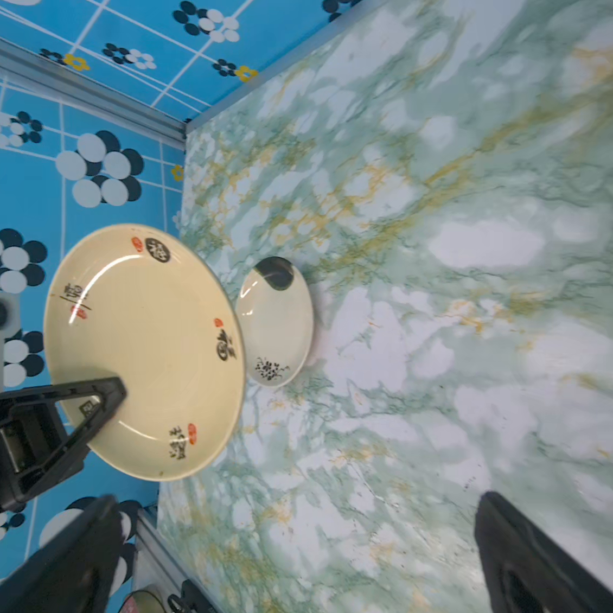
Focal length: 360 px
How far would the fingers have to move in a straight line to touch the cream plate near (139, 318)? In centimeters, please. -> 18.4 cm
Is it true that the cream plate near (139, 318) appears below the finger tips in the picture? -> no
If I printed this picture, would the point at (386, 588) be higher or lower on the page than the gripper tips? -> lower
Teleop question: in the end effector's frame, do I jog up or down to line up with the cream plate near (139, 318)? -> down
